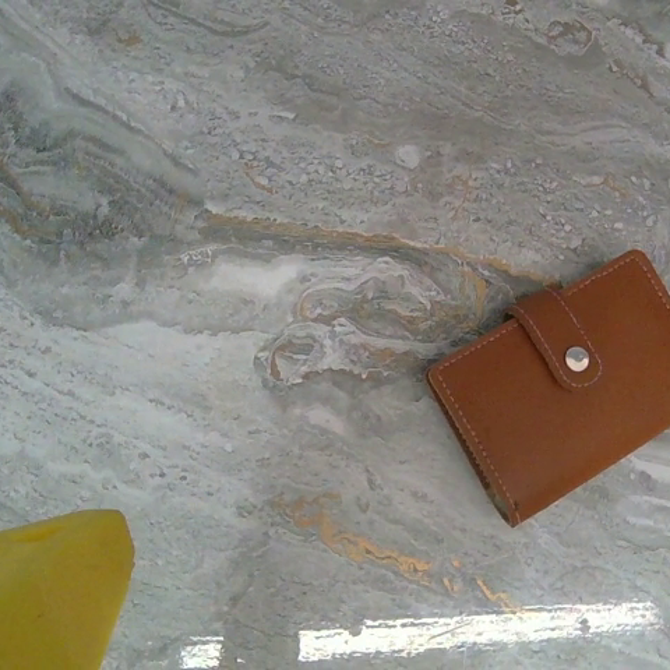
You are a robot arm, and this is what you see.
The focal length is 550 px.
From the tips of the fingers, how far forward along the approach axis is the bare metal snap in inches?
~4.7 in
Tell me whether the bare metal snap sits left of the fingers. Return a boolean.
false
